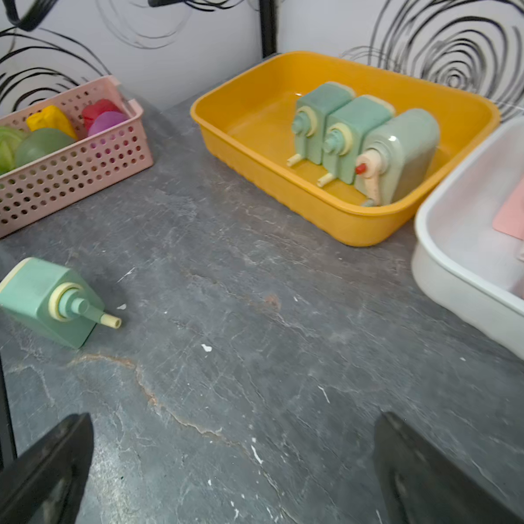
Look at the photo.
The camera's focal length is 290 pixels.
Q: Tell me the distance between the camera and the white storage box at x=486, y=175. No need to be exact. Answer in a sentence.
A: From the look of it, the white storage box is 33 centimeters from the camera.
Q: Sideways distance, fingertips to the white storage box? No need to be exact. Answer in a sentence.
A: In the left-right direction, the white storage box is displaced from the claw by 29 centimeters to the right.
